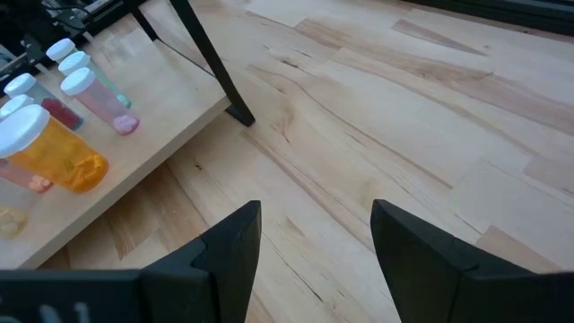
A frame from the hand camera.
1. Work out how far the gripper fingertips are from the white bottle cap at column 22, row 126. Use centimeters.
It's 22.4 cm.
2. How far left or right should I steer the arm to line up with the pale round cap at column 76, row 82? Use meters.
0.183 m to the left, more or less.
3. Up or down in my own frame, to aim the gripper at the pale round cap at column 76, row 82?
You'd move up.
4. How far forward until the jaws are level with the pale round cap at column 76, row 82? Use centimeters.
About 14.7 cm along the axis.
